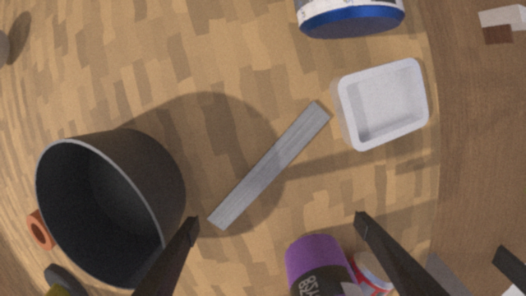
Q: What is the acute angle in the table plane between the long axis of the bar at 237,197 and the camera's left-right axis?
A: 49 degrees
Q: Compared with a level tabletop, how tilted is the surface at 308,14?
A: 68 degrees
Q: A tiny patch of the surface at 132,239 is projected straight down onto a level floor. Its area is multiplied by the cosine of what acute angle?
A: 84 degrees
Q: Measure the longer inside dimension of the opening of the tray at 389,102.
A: 62 mm
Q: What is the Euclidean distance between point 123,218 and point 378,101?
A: 243 mm
